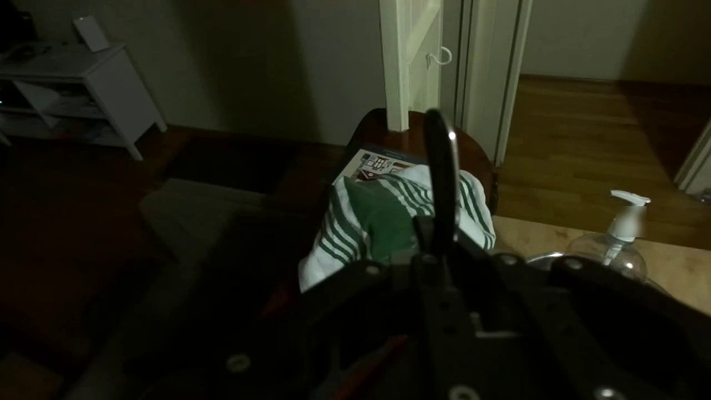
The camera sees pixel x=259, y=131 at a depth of 247 cm.
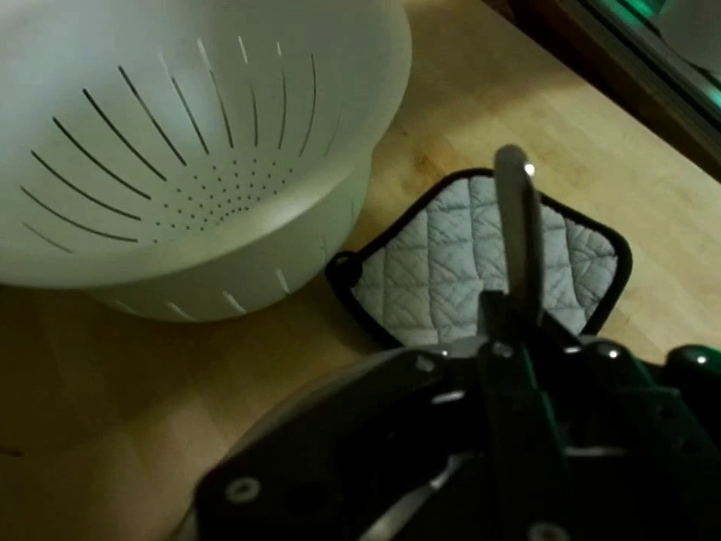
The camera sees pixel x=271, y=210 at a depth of 23 cm.
